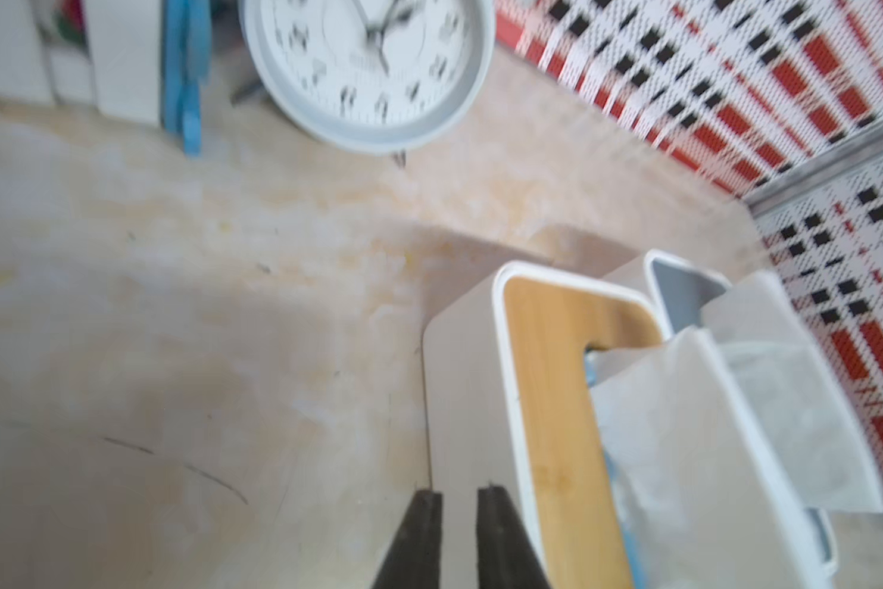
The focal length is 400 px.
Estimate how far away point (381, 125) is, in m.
0.209
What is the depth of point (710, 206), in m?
0.554
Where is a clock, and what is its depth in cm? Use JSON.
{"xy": [364, 11], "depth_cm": 16.5}
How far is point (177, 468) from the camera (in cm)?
13.1
